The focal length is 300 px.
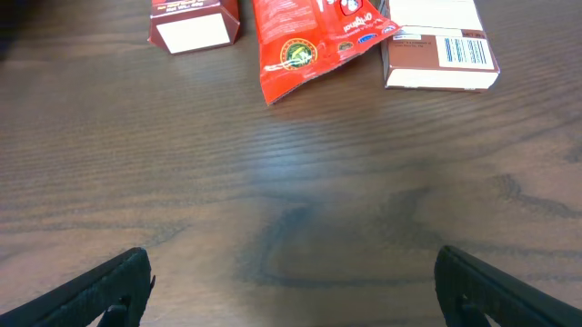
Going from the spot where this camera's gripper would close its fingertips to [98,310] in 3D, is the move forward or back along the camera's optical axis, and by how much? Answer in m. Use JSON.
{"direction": "back", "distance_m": 0.024}

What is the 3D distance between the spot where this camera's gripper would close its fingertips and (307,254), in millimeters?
87

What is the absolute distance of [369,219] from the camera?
0.609 feet

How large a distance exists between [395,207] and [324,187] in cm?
4.7

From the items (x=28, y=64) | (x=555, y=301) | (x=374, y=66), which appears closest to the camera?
(x=555, y=301)

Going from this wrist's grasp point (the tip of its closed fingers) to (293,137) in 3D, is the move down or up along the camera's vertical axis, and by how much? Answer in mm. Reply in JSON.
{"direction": "up", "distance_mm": 53}

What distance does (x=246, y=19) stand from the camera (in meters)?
0.284

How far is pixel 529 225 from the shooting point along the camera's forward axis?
17.7cm

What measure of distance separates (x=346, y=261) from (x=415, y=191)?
0.212ft

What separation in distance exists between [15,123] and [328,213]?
26.6 centimetres

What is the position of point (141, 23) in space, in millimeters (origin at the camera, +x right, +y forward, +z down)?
(-148, 294, -140)

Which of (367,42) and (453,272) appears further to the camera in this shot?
(367,42)

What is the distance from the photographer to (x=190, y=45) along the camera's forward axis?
0.852 feet

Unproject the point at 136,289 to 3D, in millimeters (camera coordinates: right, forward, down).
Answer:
(-45, 87, 38)

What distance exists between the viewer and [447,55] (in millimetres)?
213

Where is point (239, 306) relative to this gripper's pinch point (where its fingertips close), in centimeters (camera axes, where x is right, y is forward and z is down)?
(-2.8, 7.3, 4.7)

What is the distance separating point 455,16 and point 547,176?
0.135m

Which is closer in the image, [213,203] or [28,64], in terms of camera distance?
[213,203]

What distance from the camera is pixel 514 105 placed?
218mm

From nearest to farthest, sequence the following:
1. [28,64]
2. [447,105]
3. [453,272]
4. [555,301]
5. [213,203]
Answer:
[555,301] < [453,272] < [213,203] < [447,105] < [28,64]

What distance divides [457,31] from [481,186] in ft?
0.393

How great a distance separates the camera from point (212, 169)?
21.0 centimetres

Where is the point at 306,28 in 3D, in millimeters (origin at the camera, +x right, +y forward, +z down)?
(14, 232, -106)

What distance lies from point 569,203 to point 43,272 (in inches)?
13.05

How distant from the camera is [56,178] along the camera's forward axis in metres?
0.215

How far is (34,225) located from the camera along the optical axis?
199mm

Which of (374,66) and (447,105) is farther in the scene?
(374,66)
